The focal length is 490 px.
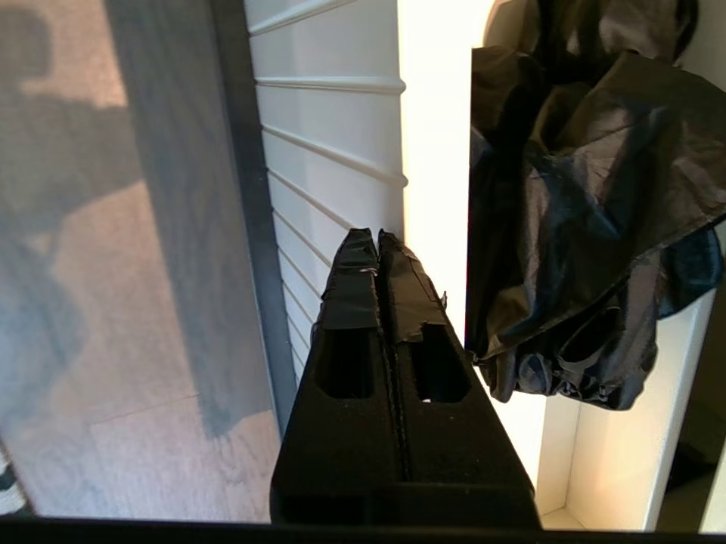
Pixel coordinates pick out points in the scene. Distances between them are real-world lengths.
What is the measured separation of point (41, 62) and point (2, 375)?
1.010 feet

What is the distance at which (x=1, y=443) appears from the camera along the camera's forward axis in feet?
1.580

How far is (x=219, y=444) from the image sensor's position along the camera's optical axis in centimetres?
61.1

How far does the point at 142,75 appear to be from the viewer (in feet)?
1.425

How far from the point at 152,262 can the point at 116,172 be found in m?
0.098

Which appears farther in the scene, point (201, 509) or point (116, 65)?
point (201, 509)

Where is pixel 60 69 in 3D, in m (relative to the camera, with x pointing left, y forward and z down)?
(0.266, 0.404, -0.178)

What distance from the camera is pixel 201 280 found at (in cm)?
52.7

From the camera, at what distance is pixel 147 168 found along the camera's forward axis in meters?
0.464

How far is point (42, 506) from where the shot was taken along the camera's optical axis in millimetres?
525

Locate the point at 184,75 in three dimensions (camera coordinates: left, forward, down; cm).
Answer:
(17.1, 44.9, -18.8)

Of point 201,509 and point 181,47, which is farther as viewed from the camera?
point 201,509

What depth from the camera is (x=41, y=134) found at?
16.34 inches

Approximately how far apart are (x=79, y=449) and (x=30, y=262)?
8.91 inches

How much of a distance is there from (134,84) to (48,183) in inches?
4.84

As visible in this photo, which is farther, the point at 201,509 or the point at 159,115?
the point at 201,509

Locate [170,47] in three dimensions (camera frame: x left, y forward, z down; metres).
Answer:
(0.179, 0.436, -0.209)

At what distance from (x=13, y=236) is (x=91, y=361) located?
15.3 cm

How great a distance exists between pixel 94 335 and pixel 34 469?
0.563 feet

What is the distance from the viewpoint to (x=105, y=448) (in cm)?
54.2

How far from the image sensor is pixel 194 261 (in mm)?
516
